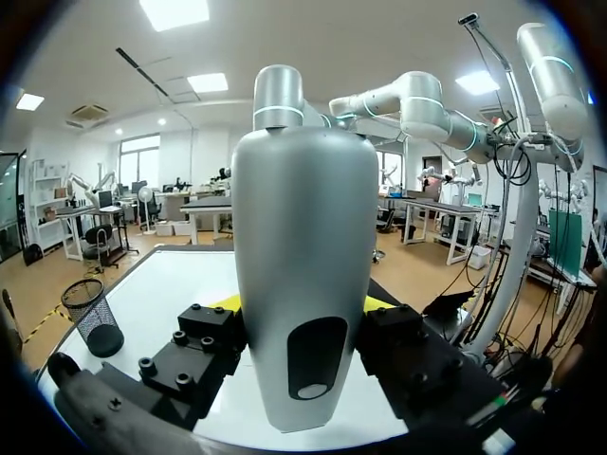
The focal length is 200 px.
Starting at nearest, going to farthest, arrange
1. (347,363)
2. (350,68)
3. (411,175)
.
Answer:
(347,363), (350,68), (411,175)

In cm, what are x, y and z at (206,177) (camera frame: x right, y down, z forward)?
(-253.8, -114.7, 473.8)

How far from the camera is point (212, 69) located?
6.630 feet

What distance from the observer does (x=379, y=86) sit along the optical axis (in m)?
2.60

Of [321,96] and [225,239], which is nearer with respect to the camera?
[225,239]

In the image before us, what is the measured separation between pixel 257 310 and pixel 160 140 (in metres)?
6.17

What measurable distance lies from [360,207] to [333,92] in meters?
3.82

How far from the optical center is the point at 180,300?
328 millimetres

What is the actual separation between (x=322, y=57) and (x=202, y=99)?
2.40 metres

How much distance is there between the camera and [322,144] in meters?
0.06

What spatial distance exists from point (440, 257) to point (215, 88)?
448.6 centimetres

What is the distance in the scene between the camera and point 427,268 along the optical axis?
2149 millimetres

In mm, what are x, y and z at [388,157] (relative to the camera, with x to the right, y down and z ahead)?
(2417, -1811, 5142)

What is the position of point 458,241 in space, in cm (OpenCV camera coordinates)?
(260.9, 33.3, 262.0)

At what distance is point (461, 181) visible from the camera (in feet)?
8.72

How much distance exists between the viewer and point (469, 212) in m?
2.08

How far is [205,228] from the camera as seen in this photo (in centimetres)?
366.1

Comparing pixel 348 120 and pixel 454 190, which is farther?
pixel 454 190

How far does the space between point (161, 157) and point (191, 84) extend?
294.6 cm

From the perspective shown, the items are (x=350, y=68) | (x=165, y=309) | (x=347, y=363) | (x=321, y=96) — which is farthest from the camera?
(x=321, y=96)

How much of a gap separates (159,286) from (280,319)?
1.471 feet

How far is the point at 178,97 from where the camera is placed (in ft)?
8.57
